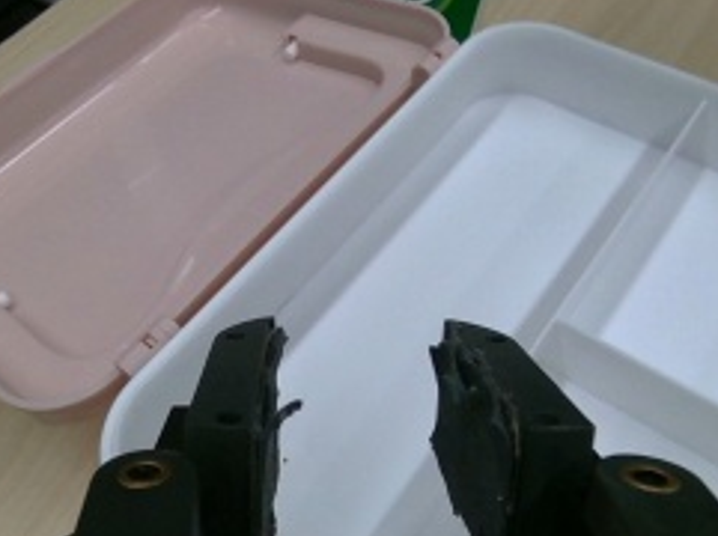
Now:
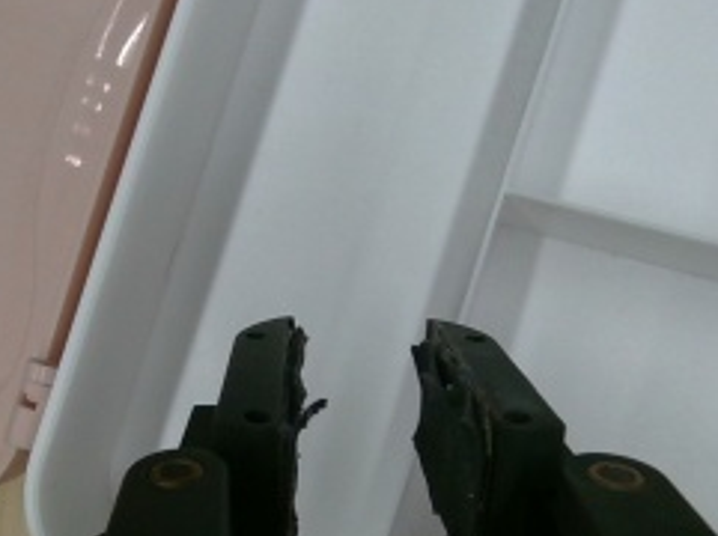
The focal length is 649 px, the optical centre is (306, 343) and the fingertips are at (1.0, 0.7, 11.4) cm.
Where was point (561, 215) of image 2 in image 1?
[592, 354]
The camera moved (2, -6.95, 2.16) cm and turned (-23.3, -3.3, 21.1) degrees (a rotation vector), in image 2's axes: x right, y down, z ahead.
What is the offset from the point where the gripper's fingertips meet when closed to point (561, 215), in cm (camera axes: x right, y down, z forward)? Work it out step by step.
In image 1: (592, 354)
Lens distortion: small
Corrected for the turn = (592, 354) rotated by (23.3, 3.3, -21.1) degrees = (604, -54)
Parallax in y = -54 − 215 = -269 px
Pixels from centre = -54 − 343 = -397 px
Depth = (focal length × move down − pixels from centre × move ahead) / parallax = (649 × (-6.95) − (-397) × 2.16) / (-269) = (-4510.55 − (-857.52)) / (-269) = -3653.03 / (-269) = 13.6 cm
Right of the camera = (x − centre x) × depth / focal length = (561 − 306) × 13.6 / 649 = 5.3 cm
Down from the camera = (y − centre y) × depth / focal length = (215 − 343) × 13.6 / 649 = -2.7 cm
From the fingertips = (right, down, depth) − fingertips = (5.3, -2.7, 13.6) − (1.0, 0.7, 11.4) = (4.3, -3.4, 2.2) cm
Between the fingers? no
